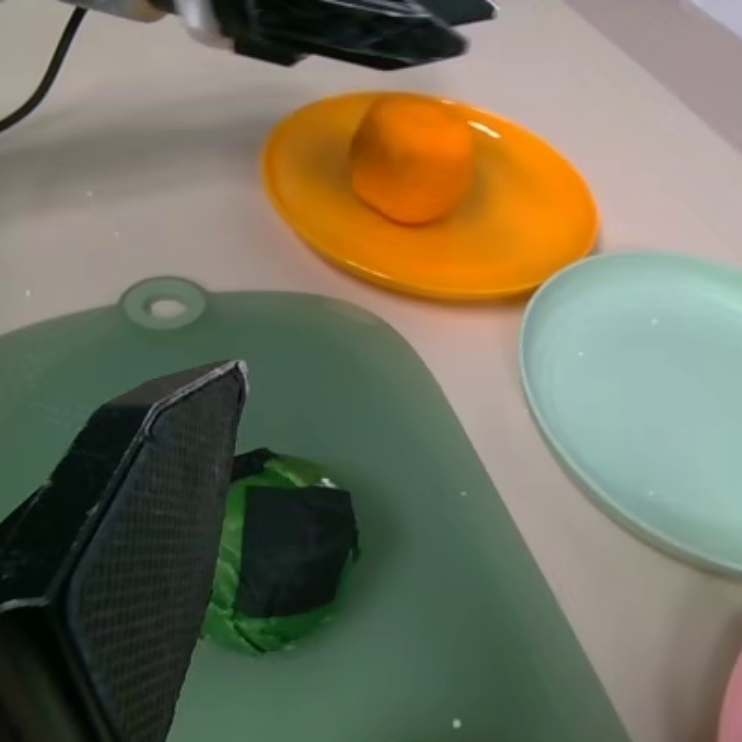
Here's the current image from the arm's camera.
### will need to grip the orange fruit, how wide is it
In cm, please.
It measures about 7.0 centimetres.

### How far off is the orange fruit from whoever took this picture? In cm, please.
38.9 centimetres.

